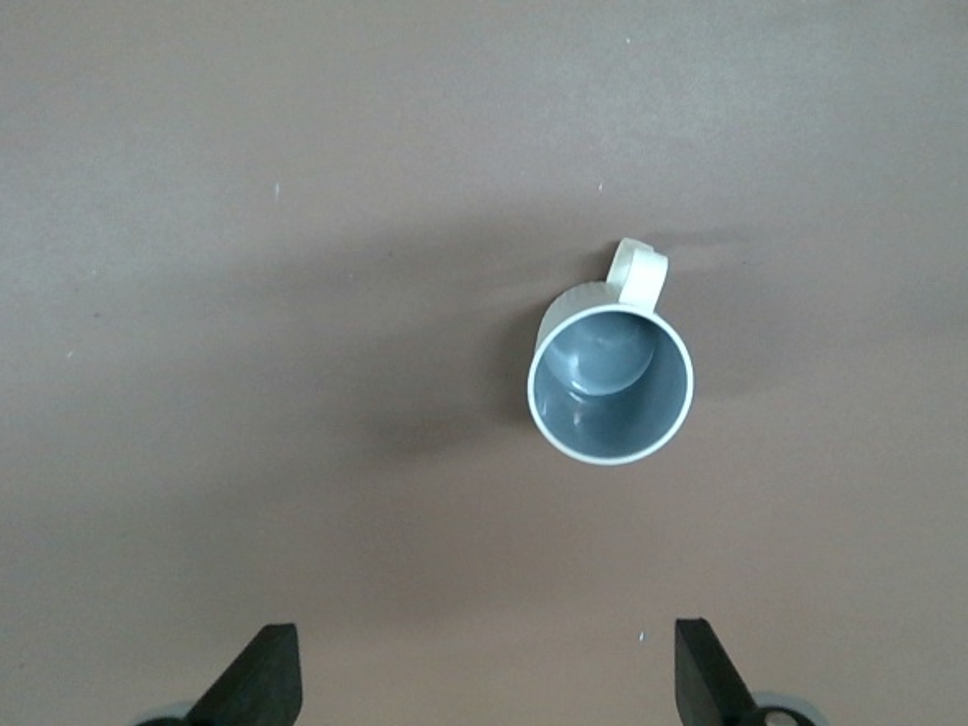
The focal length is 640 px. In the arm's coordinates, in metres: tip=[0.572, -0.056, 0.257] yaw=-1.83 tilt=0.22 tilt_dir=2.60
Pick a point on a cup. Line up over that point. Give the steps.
Cup: at (610, 375)
Spot straight below the gripper: (528, 403)
Gap right in the picture ≈ 0.049 m
Gap up in the picture ≈ -0.012 m, after correcting for the viewing angle (in raw pixels, the point is above the landing spot)
Picture right, in the arm's axes = (cos(yaw), sin(yaw)) = (cos(-1.83), sin(-1.83)) = (-0.256, -0.967)
Picture up, in the arm's axes = (-sin(yaw), cos(yaw)) = (0.967, -0.256)
Move = gap right × picture right + gap up × picture up = 0.049 × (-0.256, -0.967) + (-0.012) × (0.967, -0.256) = (-0.024, -0.044) m
New position = tip + move = (0.572, -0.056) + (-0.024, -0.044) = (0.548, -0.100) m
Distance to move = √((-0.024)² + (-0.044)²) = 0.050 m
Lined up before the move (within 0.02 m)? 0.050 ≥ 0.02, so no
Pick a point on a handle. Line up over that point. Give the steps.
Handle: at (639, 268)
Spot straight below the gripper: (528, 403)
Gap right in the picture ≈ 0.058 m
Gap up in the picture ≈ 0.065 m
Picture right, in the arm's axes = (cos(yaw), sin(yaw)) = (cos(-1.83), sin(-1.83)) = (-0.256, -0.967)
Picture up, in the arm's axes = (-sin(yaw), cos(yaw)) = (0.967, -0.256)
Move = gap right × picture right + gap up × picture up = 0.058 × (-0.256, -0.967) + 0.065 × (0.967, -0.256) = (0.048, -0.073) m
New position = tip + move = (0.572, -0.056) + (0.048, -0.073) = (0.620, -0.129) m
Distance to move = √(0.048² + (-0.073)²) = 0.087 m
Lined up before the move (within 0.02 m)? 0.087 ≥ 0.02, so no
